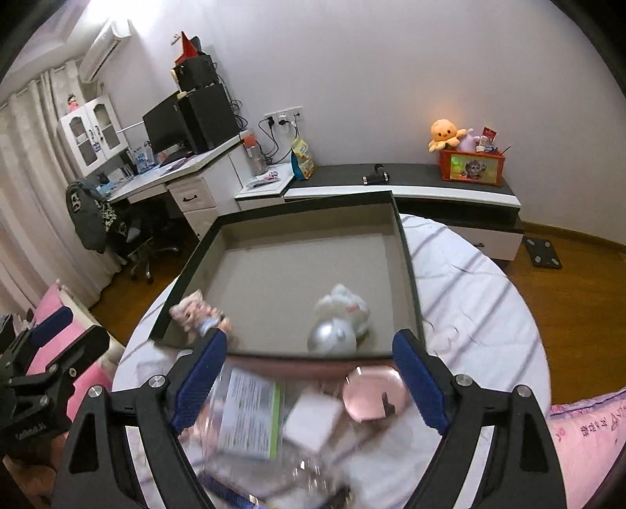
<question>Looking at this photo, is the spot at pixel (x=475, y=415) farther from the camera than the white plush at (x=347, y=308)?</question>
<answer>No.</answer>
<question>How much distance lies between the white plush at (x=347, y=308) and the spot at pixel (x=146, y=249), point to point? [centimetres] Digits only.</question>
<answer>209.9</answer>
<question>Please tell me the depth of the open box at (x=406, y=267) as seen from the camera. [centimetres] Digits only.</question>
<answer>22.2</answer>
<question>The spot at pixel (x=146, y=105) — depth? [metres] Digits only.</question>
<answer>1.322</answer>
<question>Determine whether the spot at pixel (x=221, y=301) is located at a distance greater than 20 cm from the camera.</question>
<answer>Yes.</answer>
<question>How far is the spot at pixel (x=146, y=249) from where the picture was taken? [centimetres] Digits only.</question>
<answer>173.4</answer>
